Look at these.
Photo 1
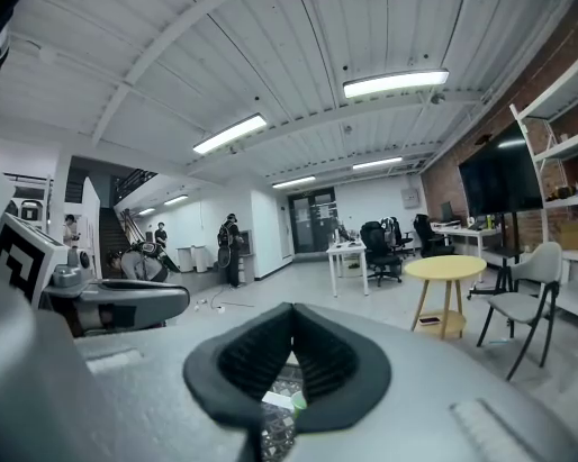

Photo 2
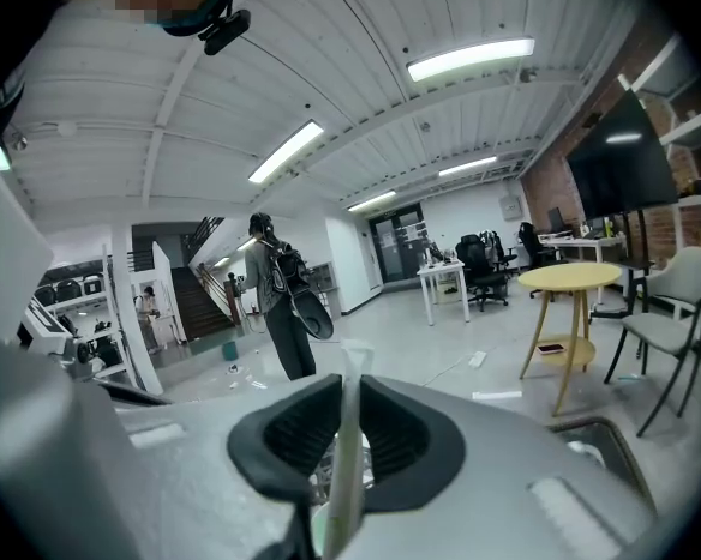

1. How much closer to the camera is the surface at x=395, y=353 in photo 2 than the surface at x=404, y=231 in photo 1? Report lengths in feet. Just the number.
8.8
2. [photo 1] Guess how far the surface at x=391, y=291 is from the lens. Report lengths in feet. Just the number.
7.6
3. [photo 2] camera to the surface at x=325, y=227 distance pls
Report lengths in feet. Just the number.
13.3
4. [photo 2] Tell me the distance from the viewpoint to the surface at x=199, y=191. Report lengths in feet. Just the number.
7.8
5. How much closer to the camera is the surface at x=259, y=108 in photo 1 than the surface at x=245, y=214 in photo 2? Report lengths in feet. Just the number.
4.1
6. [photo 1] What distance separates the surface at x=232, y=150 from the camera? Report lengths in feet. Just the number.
8.2
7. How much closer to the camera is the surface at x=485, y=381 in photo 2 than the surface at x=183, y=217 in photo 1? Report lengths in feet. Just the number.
13.1
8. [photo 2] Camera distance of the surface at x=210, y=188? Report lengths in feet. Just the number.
8.0
